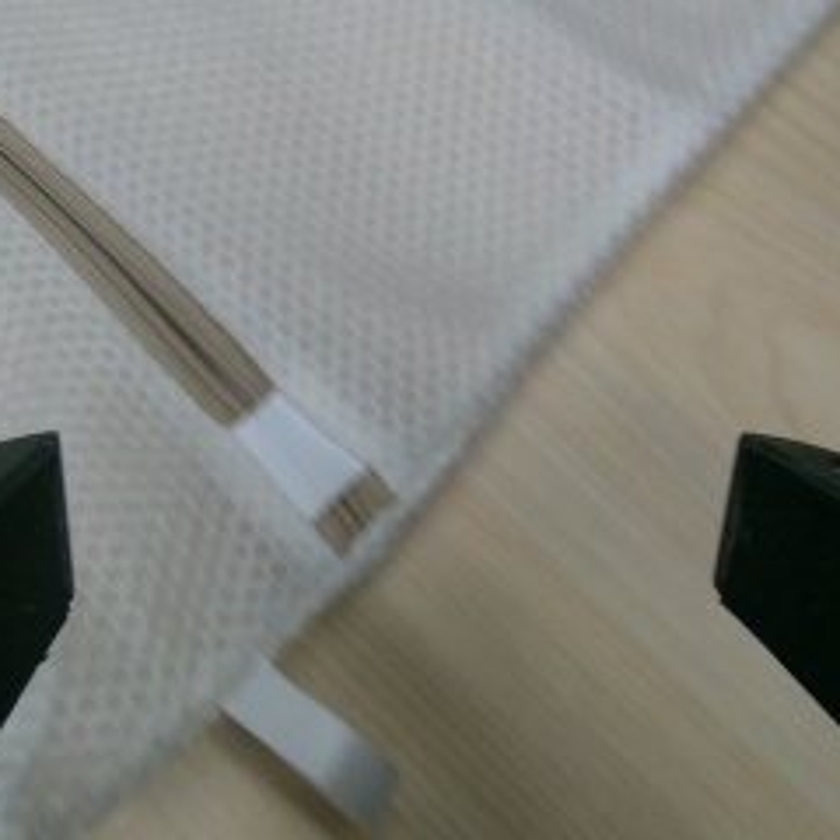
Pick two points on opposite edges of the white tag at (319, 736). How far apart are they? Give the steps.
Actual span: about 1.2 cm
Opposite edges: (293, 768), (338, 715)
Span in the image = sqrt((338 - 293)^2 + (768 - 715)^2) = 70 px
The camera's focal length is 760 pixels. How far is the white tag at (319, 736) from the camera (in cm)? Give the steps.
Distance from the camera = focal length * actual span / span in the image = 760 * 1.2 / 70 = 13.0 cm
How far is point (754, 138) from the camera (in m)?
0.17
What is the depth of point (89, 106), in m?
0.17
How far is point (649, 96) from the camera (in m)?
0.17
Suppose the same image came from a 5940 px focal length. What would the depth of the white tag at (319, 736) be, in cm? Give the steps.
Distance from the camera = focal length * actual span / span in the image = 5940 * 1.2 / 70 = 101.8 cm
